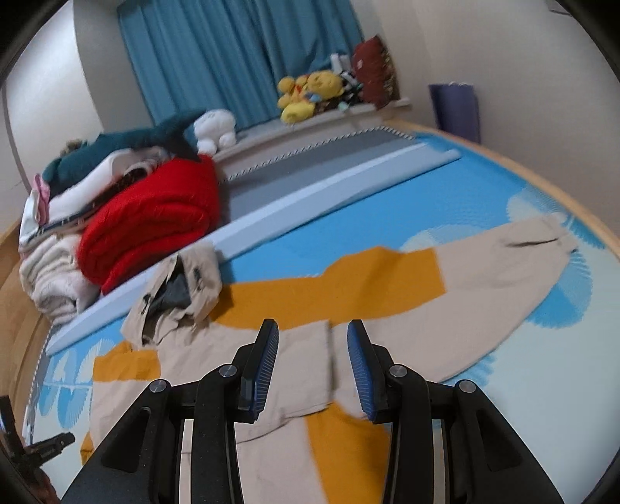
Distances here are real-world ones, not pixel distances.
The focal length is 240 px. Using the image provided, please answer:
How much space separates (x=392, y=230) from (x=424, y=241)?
72mm

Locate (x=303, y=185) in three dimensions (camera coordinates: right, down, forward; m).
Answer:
(-0.025, -0.246, 0.748)

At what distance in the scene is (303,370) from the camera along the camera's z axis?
27.8 cm

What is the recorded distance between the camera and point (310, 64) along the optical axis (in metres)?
1.168

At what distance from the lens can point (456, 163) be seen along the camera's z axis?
0.574m

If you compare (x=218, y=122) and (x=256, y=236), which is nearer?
(x=256, y=236)

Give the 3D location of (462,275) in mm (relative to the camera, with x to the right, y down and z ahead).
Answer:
(233, 21, 315)

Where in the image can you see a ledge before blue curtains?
(240, 58)

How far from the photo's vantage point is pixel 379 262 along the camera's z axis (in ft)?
1.173

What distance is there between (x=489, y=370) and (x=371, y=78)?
44.98 inches

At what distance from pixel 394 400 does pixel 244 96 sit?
5.280 feet

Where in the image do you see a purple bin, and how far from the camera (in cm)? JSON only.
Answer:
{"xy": [455, 109], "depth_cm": 66.4}

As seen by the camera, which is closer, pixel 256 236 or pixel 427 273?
pixel 427 273

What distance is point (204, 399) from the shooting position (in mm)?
62

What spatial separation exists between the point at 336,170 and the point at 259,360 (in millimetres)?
774

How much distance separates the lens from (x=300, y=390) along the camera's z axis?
0.259 metres

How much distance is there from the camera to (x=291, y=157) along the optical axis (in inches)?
39.55

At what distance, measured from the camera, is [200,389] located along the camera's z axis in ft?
0.218

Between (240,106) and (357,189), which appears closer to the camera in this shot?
(357,189)
